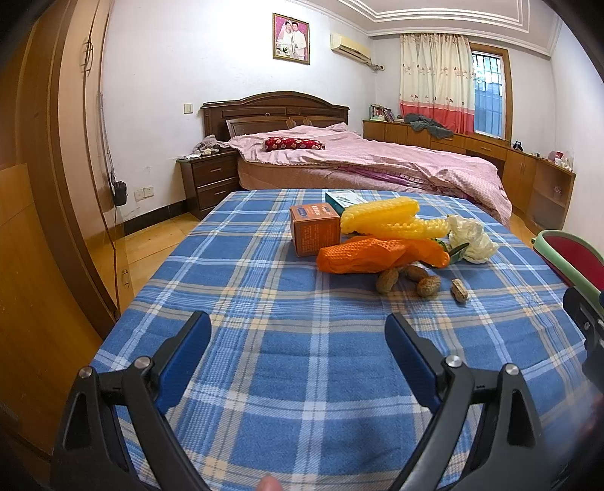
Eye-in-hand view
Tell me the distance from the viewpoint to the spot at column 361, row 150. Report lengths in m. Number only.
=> 1.548
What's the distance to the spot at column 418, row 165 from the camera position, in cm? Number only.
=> 91.3
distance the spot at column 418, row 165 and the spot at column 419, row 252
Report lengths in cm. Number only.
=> 93.7
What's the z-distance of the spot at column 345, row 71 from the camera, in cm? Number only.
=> 260.7
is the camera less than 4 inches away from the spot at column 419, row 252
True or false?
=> false
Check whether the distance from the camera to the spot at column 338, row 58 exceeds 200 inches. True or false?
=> false
